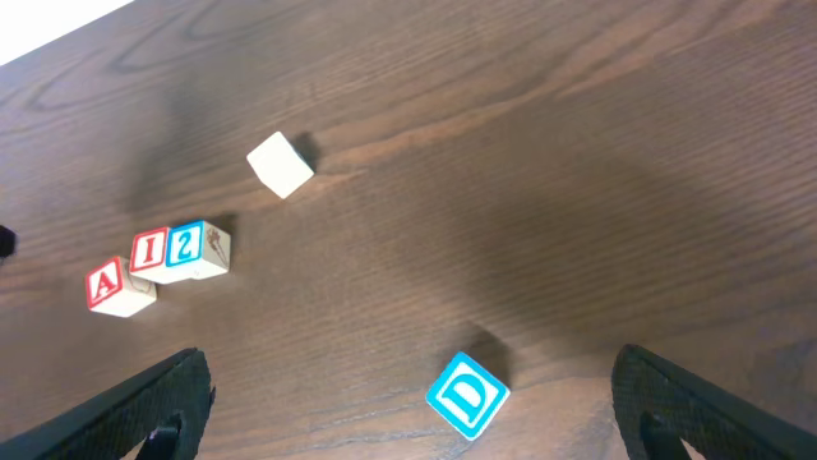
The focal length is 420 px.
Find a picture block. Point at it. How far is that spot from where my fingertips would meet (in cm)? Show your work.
Where the fingertips would meet: at (403, 380), depth: about 9.5 cm
Picture block: at (120, 293), depth: about 28.5 cm
Forward = object depth - fingertip depth = 28.5 - 9.5 = 19.0 cm
Right of the fingertips: about -19.7 cm
Down from the fingertips: about 1.0 cm
Straight-line distance = sqrt(forward^2 + right^2 + down^2) = sqrt(19.0^2 + (-19.7)^2 + 1.0^2) = 27.4 cm
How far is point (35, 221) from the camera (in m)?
0.381
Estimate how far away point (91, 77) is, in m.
0.443
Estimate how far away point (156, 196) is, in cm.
35.0
